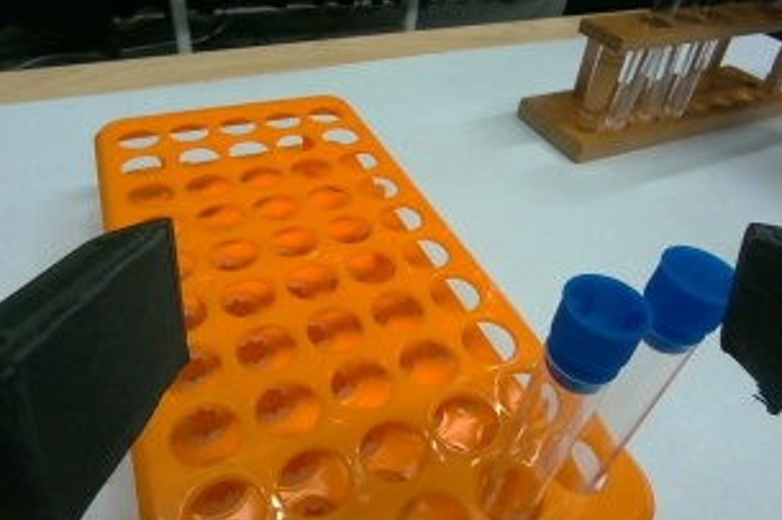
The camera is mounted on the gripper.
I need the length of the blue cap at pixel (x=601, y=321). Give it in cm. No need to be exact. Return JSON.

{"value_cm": 2}

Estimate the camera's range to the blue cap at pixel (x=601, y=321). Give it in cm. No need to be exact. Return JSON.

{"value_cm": 10}

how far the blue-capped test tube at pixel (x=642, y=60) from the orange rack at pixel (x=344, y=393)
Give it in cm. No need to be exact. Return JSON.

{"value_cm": 30}

